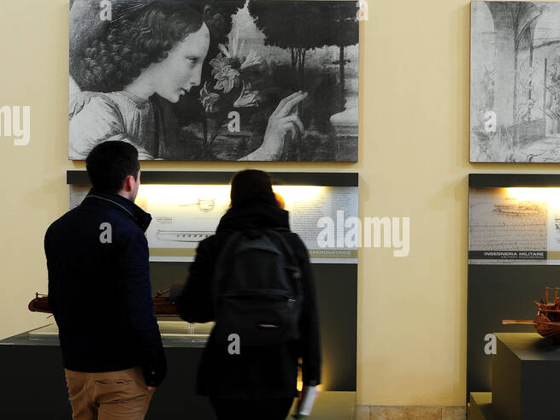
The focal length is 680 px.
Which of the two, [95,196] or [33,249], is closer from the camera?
[95,196]

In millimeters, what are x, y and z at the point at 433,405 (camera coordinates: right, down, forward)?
(1417, 1815, 6088)

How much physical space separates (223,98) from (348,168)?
1.29m

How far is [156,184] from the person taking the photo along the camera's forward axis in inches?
254

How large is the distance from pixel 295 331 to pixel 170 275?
3.56m

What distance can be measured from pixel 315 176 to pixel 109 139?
76.1 inches

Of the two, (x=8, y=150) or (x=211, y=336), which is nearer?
(x=211, y=336)

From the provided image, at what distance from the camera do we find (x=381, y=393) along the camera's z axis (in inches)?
243

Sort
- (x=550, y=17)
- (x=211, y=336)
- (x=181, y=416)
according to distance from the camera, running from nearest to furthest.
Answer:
(x=211, y=336) < (x=181, y=416) < (x=550, y=17)

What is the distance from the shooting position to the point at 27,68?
6.76 meters

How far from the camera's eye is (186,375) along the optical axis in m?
4.56

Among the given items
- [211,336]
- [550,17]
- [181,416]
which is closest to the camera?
[211,336]

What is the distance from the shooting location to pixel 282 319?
296 cm

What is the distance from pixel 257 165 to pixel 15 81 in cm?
235

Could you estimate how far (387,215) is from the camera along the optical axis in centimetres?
624

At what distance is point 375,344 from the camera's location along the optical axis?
620 centimetres

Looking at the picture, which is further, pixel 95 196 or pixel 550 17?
pixel 550 17

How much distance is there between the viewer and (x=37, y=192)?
668 centimetres

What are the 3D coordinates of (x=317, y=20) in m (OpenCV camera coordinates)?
(0.36, -1.69, 6.32)

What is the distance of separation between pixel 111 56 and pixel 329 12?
2009mm

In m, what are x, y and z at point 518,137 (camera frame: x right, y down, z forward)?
(2.15, -0.66, 6.03)

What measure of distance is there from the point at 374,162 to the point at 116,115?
7.75ft

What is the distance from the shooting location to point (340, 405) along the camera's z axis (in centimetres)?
528
